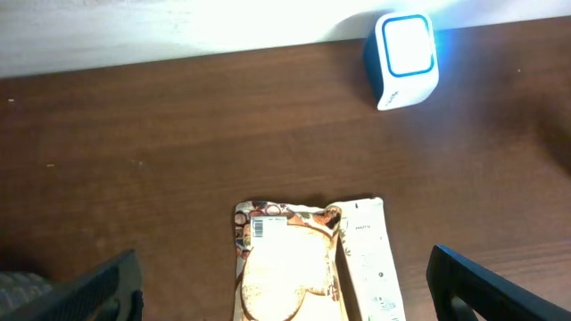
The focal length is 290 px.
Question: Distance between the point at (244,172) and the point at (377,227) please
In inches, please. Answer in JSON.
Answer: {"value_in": 8.1}

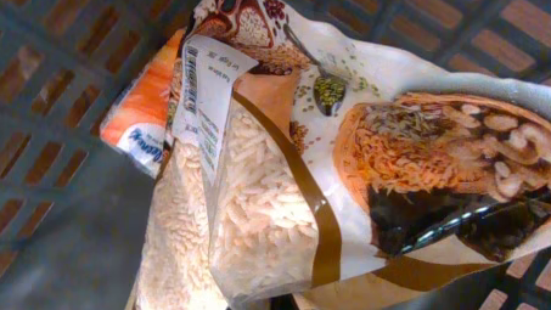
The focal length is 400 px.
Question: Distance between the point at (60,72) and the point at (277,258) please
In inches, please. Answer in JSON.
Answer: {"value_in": 6.2}

